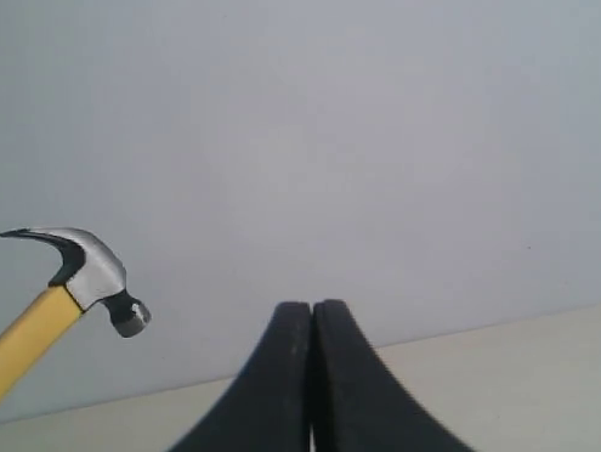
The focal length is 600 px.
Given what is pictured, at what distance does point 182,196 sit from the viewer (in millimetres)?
672

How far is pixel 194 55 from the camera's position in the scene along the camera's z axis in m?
0.613

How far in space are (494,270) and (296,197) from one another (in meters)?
0.235

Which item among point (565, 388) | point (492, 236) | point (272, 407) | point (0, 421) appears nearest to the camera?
point (272, 407)

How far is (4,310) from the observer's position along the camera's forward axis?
0.743m

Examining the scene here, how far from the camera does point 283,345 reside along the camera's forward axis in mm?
97

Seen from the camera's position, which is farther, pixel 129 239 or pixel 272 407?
pixel 129 239

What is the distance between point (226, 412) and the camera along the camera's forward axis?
79 millimetres

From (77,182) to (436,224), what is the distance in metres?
0.404

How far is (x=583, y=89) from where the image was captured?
23.57 inches

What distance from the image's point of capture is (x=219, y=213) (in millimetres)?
676

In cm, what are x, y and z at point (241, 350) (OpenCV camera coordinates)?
(-7.2, 15.0, 74.0)

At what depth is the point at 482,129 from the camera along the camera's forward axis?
2.034ft

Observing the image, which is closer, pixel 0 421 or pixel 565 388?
pixel 565 388

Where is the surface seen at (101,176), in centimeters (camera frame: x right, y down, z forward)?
(-22.3, -5.5, 67.1)

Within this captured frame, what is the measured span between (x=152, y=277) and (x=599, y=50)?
0.541m

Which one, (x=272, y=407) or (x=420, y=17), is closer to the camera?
(x=272, y=407)

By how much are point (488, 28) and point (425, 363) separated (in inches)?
13.90

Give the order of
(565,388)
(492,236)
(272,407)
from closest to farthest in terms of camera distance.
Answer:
(272,407) < (565,388) < (492,236)

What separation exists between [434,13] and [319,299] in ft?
1.111

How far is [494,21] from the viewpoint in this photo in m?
0.581

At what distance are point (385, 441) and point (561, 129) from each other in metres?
0.614

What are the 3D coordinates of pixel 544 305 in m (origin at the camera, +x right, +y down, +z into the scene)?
(0.274, 0.089, 0.685)
